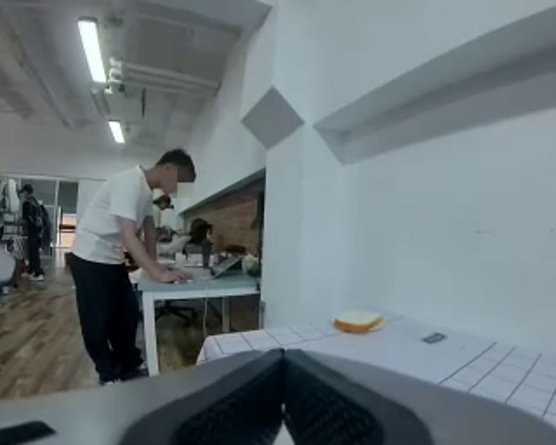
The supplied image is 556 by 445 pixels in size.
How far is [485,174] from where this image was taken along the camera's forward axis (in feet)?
1.877

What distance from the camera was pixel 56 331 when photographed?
6.747 feet

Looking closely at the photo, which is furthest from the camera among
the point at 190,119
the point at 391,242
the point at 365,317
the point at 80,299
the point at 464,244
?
the point at 190,119

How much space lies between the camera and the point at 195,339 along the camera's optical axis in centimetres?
231.9

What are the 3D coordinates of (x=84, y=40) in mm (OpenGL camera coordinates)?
(-2073, 1910, -2091)

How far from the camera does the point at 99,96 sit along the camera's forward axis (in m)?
3.293

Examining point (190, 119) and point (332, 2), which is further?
point (190, 119)

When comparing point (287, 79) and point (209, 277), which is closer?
point (287, 79)

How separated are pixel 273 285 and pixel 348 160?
0.666 metres

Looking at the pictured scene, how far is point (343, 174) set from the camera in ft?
3.626

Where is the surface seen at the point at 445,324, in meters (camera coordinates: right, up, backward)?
(0.481, -0.296, -0.651)

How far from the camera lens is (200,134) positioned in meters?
3.999

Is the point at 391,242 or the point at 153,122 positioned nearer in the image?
the point at 391,242

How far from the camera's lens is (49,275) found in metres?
4.318

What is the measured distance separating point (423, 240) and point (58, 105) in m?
6.468

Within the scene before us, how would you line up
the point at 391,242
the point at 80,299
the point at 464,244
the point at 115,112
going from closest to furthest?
1. the point at 464,244
2. the point at 391,242
3. the point at 80,299
4. the point at 115,112

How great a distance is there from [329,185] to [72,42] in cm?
405.9

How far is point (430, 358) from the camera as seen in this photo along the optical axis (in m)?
0.496

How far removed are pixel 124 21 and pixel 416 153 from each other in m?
3.043

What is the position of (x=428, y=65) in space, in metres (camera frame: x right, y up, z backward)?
(0.406, 0.428, -0.587)

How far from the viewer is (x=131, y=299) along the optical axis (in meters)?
1.531

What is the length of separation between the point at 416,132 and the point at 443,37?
31.8 cm
